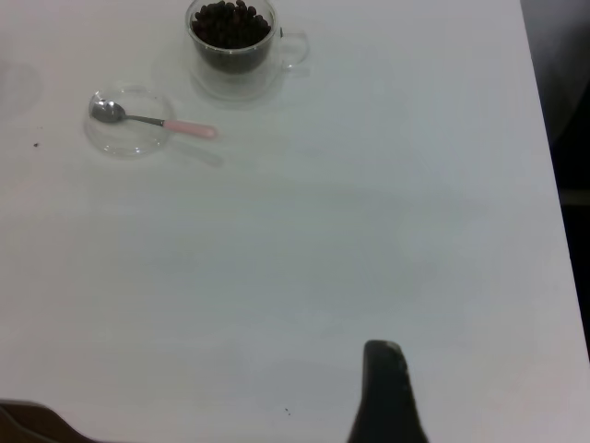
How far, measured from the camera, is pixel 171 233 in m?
0.507

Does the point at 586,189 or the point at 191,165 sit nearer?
the point at 191,165

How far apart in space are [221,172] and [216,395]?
0.690ft

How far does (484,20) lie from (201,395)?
1.708 feet

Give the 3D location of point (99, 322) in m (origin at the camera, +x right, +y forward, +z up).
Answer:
(-0.157, 0.464, -0.079)

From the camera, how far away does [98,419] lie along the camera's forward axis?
1.404 ft

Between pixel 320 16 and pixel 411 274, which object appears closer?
pixel 411 274

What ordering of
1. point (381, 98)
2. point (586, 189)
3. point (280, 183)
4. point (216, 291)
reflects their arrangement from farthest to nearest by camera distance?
point (586, 189) > point (381, 98) > point (280, 183) > point (216, 291)

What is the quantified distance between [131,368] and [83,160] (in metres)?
0.211

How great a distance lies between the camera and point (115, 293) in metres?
0.477

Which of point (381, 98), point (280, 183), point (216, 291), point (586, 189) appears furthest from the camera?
point (586, 189)

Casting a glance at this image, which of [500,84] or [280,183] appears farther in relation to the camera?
[500,84]

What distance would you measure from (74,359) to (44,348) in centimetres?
2.6

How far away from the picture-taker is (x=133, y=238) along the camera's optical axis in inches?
19.78

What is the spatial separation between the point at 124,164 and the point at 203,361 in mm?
208

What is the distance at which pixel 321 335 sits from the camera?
1.534 feet

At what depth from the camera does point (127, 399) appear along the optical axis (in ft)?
1.431

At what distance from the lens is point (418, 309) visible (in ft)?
1.584

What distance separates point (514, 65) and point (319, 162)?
257 mm

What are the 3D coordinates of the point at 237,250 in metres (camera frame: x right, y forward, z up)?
(-0.047, 0.502, -0.021)

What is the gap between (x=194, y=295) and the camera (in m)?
0.479

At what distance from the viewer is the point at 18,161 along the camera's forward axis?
534mm

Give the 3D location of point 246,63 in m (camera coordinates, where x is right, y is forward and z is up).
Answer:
(-0.043, 0.550, 0.160)
